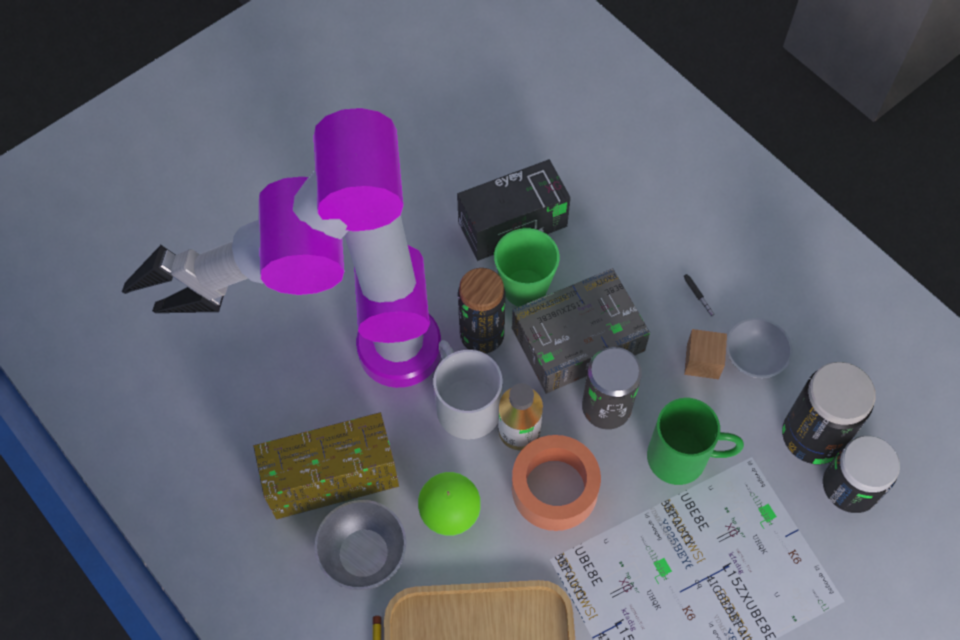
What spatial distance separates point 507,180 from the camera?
1.659m

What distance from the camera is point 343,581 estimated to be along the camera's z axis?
4.838 feet

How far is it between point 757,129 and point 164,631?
1.860m

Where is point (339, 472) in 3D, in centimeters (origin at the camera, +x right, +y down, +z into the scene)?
(-17.0, 18.4, 145.9)

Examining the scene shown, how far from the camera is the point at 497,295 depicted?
59.45 inches

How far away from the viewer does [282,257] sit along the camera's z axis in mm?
1216

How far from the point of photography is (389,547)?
150.7cm

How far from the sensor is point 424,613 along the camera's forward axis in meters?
1.475

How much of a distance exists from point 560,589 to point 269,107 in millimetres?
842

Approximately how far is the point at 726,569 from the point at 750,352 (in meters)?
0.300

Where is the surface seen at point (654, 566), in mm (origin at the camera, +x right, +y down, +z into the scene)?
(217, 306, 1501)

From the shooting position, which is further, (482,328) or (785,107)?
(785,107)

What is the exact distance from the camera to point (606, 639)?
4.798 feet

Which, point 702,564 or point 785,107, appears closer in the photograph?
point 702,564

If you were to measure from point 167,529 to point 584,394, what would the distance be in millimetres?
556

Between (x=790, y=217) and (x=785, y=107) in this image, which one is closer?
(x=790, y=217)

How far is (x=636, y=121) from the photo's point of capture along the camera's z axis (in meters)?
1.798
